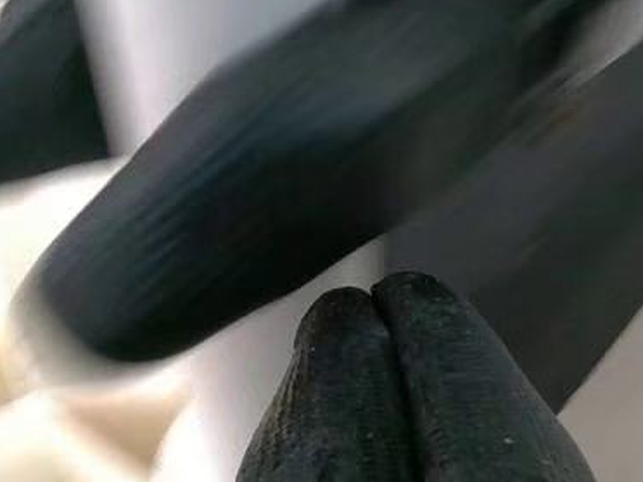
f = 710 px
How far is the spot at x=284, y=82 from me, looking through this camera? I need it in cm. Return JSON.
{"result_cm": 6.7}
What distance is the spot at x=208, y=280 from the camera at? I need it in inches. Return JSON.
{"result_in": 2.5}
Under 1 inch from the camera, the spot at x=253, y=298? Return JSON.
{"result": false}
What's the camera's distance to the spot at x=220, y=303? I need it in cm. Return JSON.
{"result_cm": 6.5}
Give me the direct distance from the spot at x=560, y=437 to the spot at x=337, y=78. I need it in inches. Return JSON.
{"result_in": 1.5}
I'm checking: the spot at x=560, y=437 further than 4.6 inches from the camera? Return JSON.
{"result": false}
